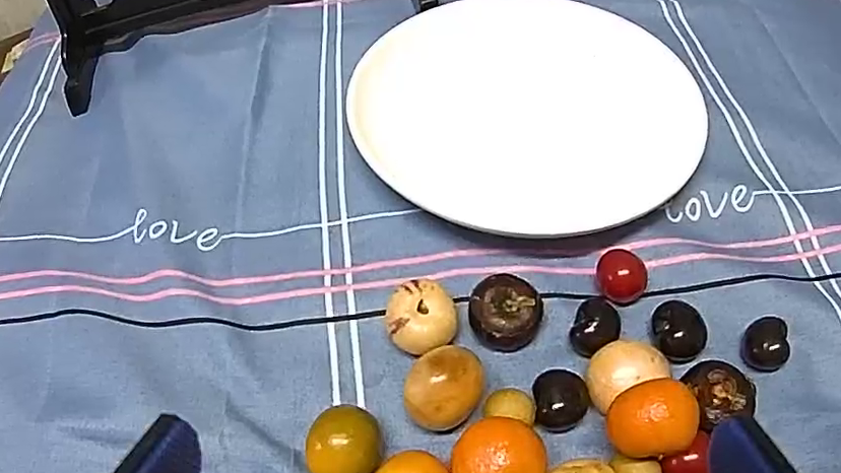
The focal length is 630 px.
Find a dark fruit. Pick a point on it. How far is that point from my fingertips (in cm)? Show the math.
Where the fingertips would meet: at (450, 401), depth ~ 13.1 cm
Dark fruit: at (506, 307), depth ~ 34.4 cm
Forward = object depth - fingertip depth = 34.4 - 13.1 = 21.3 cm
Right of the fingertips ~ 3.0 cm
Down from the fingertips ~ 0.3 cm
Total distance = sqrt(forward**2 + right**2 + down**2) = sqrt(21.3**2 + 3.0**2 + 0.3**2) = 21.5 cm
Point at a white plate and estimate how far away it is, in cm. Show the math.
Location: (517, 115)
Edges: (346, 108), (707, 123)
Size in the image = sqrt((707 - 346)**2 + (123 - 108)**2) = 361 px
True size ~ 25.8 cm
Depth = focal length * true size / size in the image = 630 * 25.8 / 361 = 45.0 cm
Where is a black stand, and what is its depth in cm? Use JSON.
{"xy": [94, 27], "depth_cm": 51.8}
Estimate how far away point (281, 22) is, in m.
0.551
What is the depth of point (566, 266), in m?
0.382
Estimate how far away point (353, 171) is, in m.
0.432
